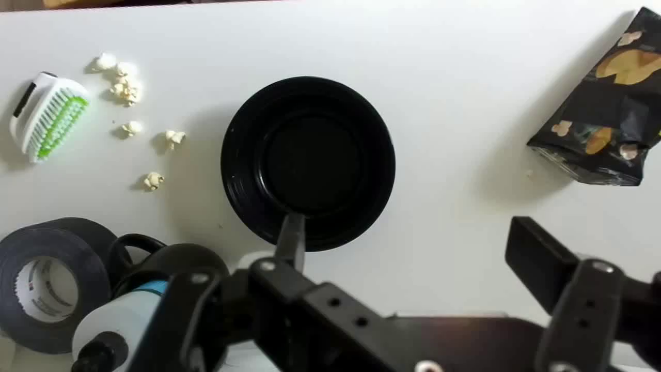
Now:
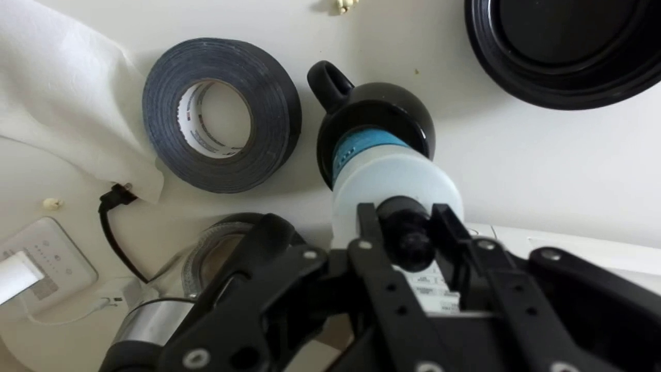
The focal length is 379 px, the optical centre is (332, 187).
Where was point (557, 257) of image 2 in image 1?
on the gripper
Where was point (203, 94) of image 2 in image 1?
[49, 263]
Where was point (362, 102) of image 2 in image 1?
[137, 272]
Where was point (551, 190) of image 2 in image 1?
hidden
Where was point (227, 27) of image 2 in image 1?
[66, 208]
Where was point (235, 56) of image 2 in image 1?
[59, 236]
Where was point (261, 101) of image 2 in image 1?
[84, 269]
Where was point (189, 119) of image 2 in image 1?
[31, 288]
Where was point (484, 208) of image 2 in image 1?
hidden
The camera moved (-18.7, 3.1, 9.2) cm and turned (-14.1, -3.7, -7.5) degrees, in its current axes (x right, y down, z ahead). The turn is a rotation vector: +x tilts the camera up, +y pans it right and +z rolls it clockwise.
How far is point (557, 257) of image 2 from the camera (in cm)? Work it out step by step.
Same point in image 1: it moves with the camera, so can't triangulate
Depth ≈ 11.7 cm
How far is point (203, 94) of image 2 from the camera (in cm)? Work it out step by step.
Same point in image 1: (49, 263)
Lens distortion: small
With the camera's turn undone = (49, 263) rotated by (14.1, 3.7, 7.5) degrees = (86, 134)
Parallax in x = 86 − 203 = -117 px
Pixels from centre = 86 − 332 = -246 px
Depth = (focal length × move right − pixels from centre × move ahead) ÷ parallax = (379 × (-18.7) − (-246) × 9.2) ÷ (-117) = (-7087.3 − (-2263.2)) ÷ (-117) = -4824.1 ÷ (-117) = 41.2 cm
